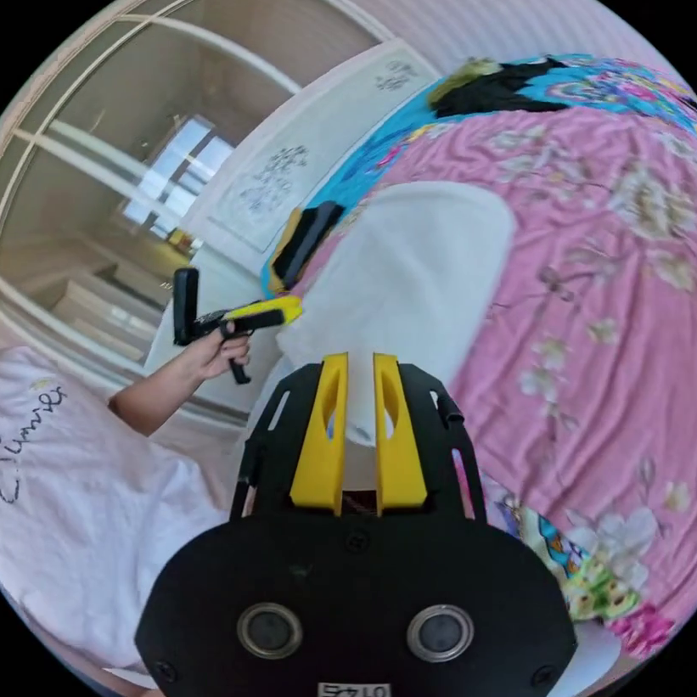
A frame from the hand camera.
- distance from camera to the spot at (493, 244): 0.291 m
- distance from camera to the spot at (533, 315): 0.220 m
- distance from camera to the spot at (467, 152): 0.419 m
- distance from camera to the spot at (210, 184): 0.920 m
